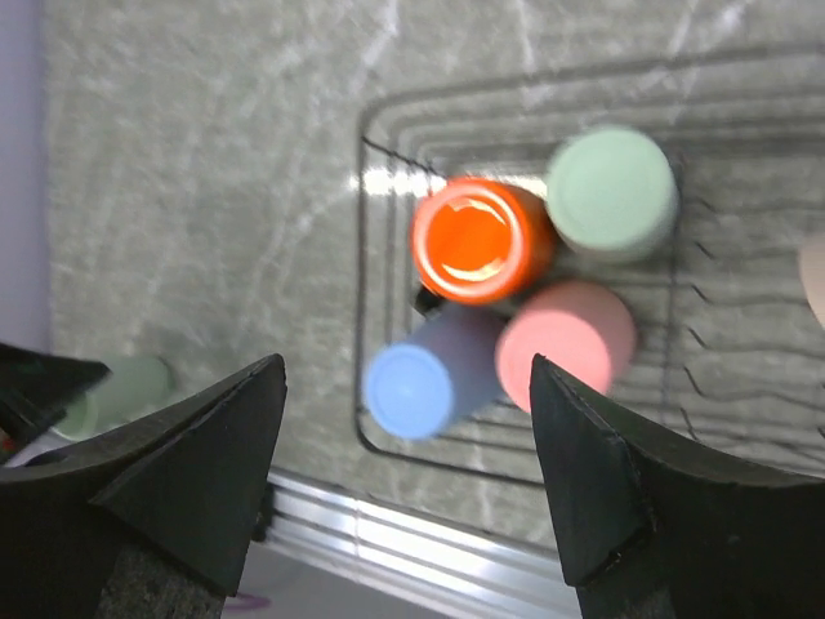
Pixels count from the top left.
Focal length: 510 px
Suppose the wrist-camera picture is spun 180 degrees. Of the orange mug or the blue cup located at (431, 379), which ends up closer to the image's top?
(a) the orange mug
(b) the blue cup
(b) the blue cup

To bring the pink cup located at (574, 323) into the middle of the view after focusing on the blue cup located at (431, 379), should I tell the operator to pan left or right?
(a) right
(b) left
(a) right

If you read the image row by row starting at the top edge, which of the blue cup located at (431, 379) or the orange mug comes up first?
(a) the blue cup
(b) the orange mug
(b) the orange mug

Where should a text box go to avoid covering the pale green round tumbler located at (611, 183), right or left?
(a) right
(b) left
(b) left

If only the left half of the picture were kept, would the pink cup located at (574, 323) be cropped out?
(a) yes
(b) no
(a) yes

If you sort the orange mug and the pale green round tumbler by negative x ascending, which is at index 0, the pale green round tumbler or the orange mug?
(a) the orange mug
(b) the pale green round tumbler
(b) the pale green round tumbler

